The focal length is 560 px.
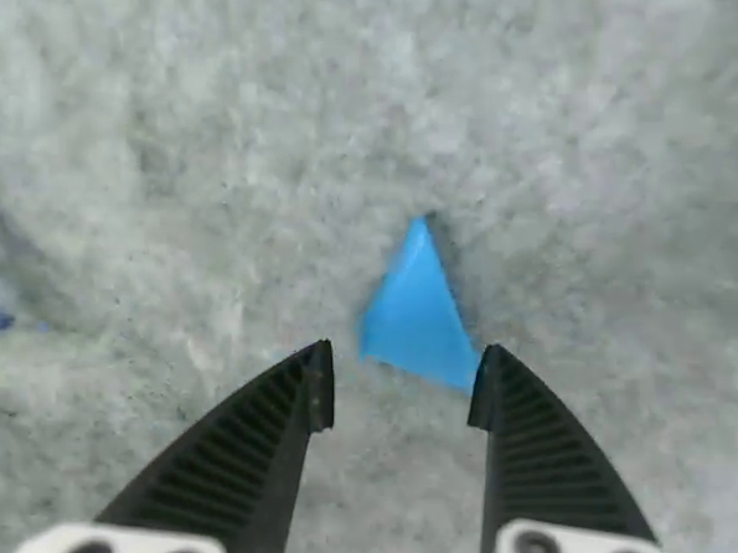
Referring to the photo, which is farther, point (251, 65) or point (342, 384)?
point (342, 384)

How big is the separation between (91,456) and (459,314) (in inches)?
4.15

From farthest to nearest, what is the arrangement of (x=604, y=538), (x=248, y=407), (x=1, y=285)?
(x=1, y=285), (x=248, y=407), (x=604, y=538)

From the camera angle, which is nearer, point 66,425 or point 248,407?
point 248,407

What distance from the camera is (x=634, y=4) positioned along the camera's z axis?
106 millimetres

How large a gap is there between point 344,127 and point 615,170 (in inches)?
2.29

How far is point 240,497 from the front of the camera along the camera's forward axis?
86 millimetres

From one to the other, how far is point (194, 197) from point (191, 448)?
5.3cm

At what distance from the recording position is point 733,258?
131 mm

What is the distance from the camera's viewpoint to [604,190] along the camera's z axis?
0.12 m

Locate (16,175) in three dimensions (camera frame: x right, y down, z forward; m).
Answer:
(-0.073, -0.021, 0.116)

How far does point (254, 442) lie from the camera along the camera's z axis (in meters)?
0.10

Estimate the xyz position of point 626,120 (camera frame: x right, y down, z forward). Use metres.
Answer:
(0.053, -0.032, 0.116)

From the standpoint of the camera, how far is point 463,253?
0.420 ft

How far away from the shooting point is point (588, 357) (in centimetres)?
14.2

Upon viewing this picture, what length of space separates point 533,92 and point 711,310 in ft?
0.23

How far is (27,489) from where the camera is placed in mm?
156

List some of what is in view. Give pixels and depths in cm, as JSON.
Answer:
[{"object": "light blue triangle", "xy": [418, 313], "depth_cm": 12.8}]
